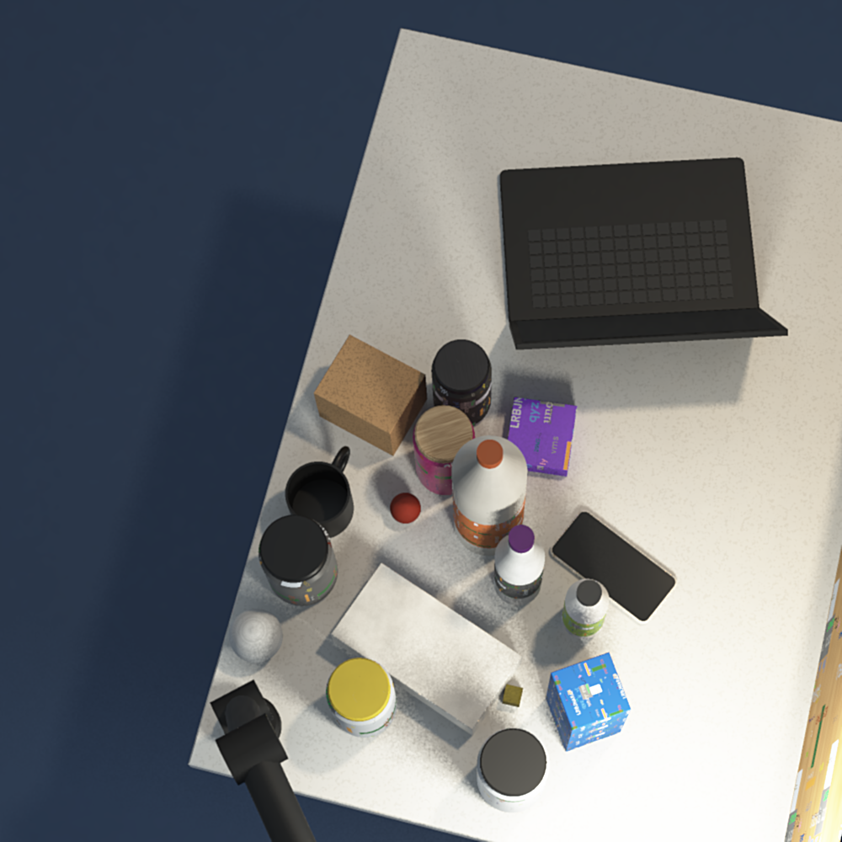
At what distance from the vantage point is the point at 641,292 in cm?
253.3

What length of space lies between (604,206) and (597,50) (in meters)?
1.055

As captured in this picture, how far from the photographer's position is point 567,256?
255.1 centimetres

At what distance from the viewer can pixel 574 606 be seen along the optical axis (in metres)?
2.300

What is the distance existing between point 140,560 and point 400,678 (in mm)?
1035

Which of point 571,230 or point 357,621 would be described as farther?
point 571,230

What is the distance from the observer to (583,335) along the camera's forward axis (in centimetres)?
236.1

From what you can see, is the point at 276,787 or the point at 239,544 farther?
the point at 239,544

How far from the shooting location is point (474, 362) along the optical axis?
93.24 inches

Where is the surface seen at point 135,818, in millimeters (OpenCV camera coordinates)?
(-467, 648, 3147)

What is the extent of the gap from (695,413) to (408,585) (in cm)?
44.2

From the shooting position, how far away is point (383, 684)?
89.47 inches

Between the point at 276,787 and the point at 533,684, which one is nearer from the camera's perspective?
the point at 276,787

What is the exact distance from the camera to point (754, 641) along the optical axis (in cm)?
240.1

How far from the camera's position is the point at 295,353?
3.385 metres

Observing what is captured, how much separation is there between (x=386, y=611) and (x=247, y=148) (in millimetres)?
1374

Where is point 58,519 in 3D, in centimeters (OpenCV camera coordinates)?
(-62.2, 16.8, 330.5)
